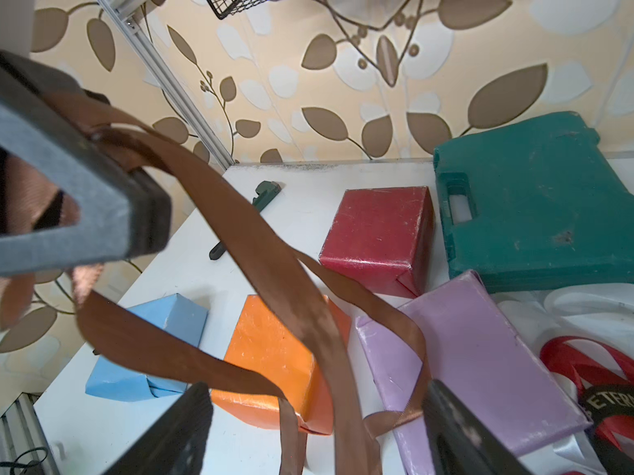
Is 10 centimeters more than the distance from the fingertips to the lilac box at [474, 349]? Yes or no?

no

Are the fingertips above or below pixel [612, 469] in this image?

above

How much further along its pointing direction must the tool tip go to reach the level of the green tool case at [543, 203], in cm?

24.8 centimeters

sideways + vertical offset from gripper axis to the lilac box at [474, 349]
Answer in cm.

14.3 centimeters right, then 10.4 centimeters down

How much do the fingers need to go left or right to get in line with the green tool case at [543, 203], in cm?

26.9 centimeters right

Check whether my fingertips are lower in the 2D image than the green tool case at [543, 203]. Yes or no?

yes

